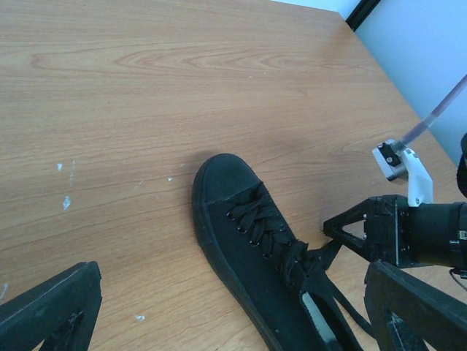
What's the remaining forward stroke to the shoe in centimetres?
11.8 cm.
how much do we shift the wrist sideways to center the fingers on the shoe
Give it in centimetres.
Right by 4.0 cm.
